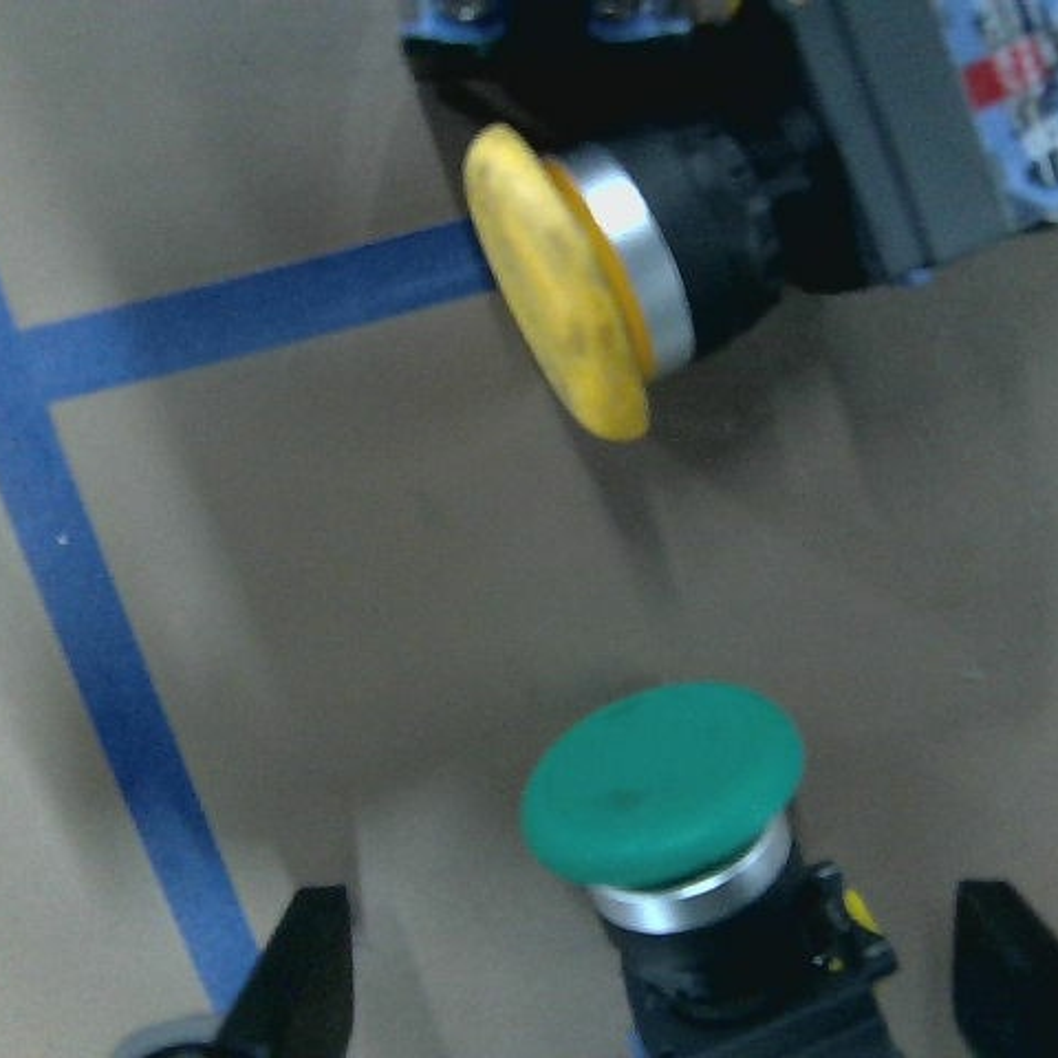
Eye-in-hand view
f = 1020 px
- Not the length, the width: how wide is the green button (cm)? Leave out the unit.
= 3.7
- How much distance separates the camera from the green button (cm)? Leave out the unit.
= 12.8
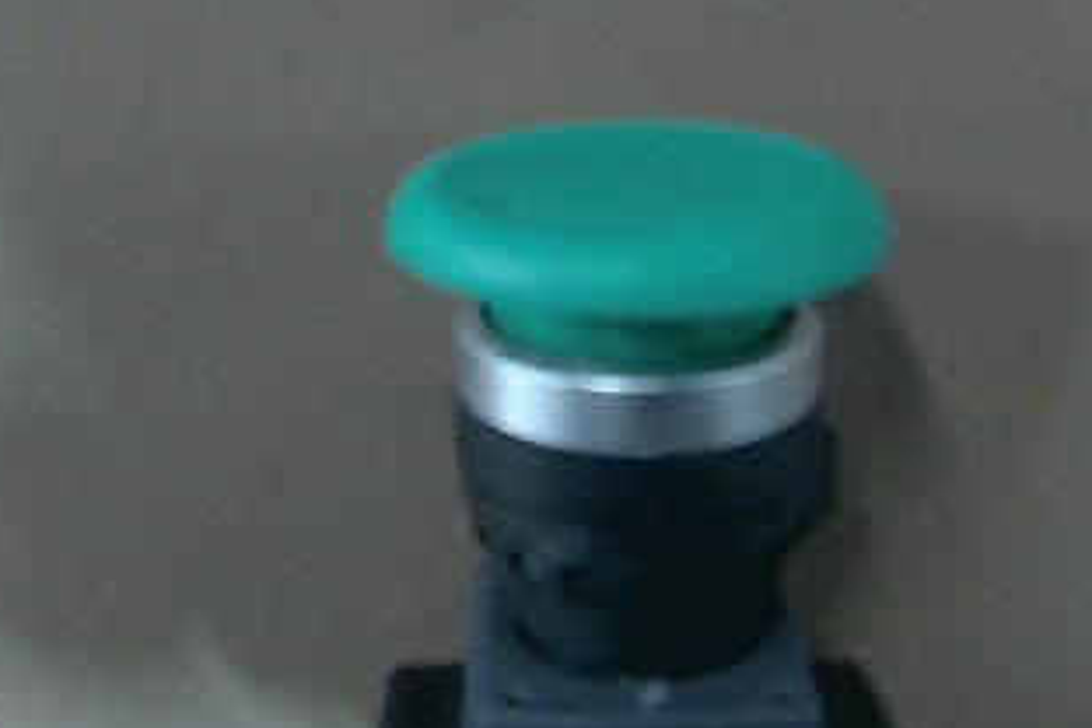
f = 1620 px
- How much distance separates the camera from the green button (cm)? Leave out the unit.
= 12.0
